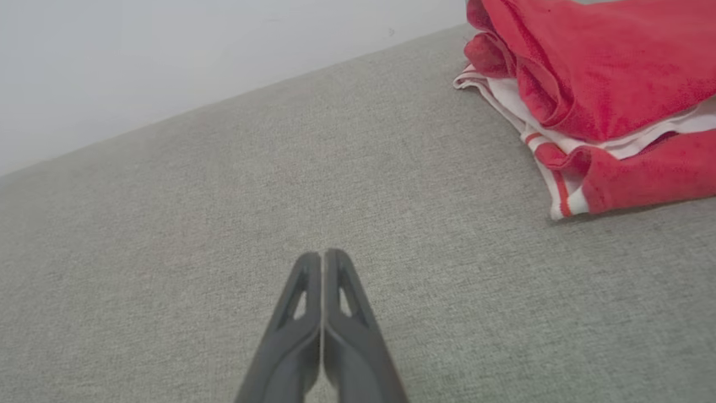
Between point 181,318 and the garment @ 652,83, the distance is 26.0 cm.
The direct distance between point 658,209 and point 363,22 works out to 48.1 cm.
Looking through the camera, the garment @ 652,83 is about 21.0 cm away.
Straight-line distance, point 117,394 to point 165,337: 3.2 cm.
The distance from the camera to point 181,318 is 20.5 cm.
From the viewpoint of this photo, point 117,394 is 18.4 cm away.
